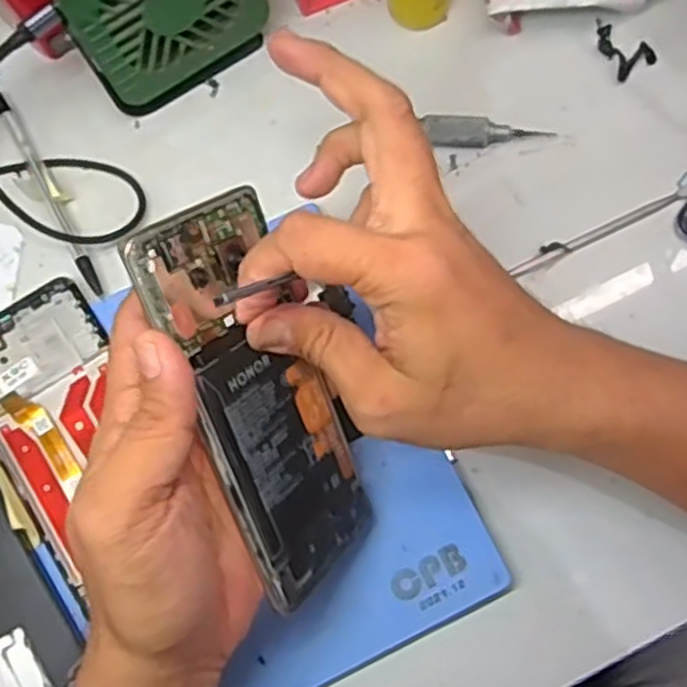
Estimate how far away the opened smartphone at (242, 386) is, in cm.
31.8
